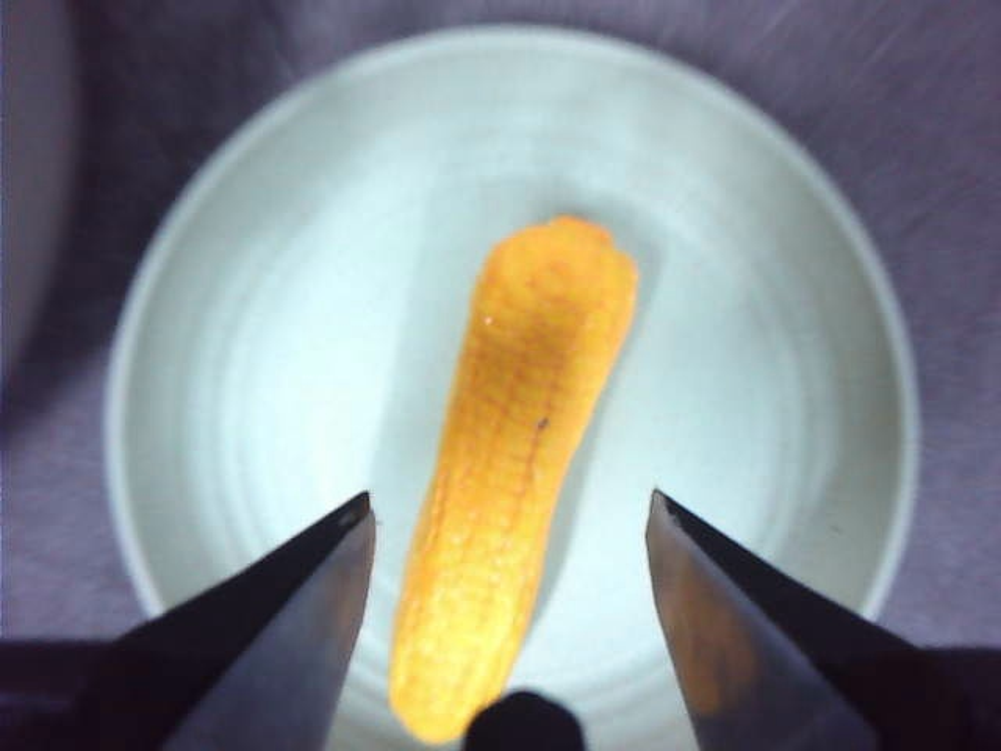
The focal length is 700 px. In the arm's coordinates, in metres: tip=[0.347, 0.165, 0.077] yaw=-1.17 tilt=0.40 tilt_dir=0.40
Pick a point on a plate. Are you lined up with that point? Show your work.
Plate: at (287, 348)
Spot straight below the gripper: (511, 488)
Gap right in the image: about -0.063 m
Gap up in the image: about 0.033 m
Image right, in the arm's axes = (cos(yaw), sin(yaw)) = (cos(-1.17), sin(-1.17)) = (0.390, -0.921)
Image up, in the arm's axes = (-sin(yaw), cos(yaw)) = (0.921, 0.390)
Move = gap right * image right + gap up * image up = -0.063 * (0.390, -0.921) + 0.033 * (0.921, 0.390) = (0.006, 0.071) m
Target = tip + move = (0.347, 0.165) + (0.006, 0.071) = (0.353, 0.236) m
Distance to move = sqrt(0.006^2 + 0.071^2) = 0.071 m
Lined up (within 0.02 m)? 0.071 >= 0.02, so no
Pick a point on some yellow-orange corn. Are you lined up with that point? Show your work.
Yellow-orange corn: at (551, 312)
Spot straight below the gripper: (511, 488)
Gap right in the image: about 0.009 m
Gap up in the image: about 0.041 m
Image right, in the arm's axes = (cos(yaw), sin(yaw)) = (cos(-1.17), sin(-1.17)) = (0.390, -0.921)
Image up, in the arm's axes = (-sin(yaw), cos(yaw)) = (0.921, 0.390)
Move = gap right * image right + gap up * image up = 0.009 * (0.390, -0.921) + 0.041 * (0.921, 0.390) = (0.041, 0.008) m
Target = tip + move = (0.347, 0.165) + (0.041, 0.008) = (0.388, 0.173) m
Distance to move = sqrt(0.041^2 + 0.008^2) = 0.042 m
Lined up (within 0.02 m)? 0.042 >= 0.02, so no
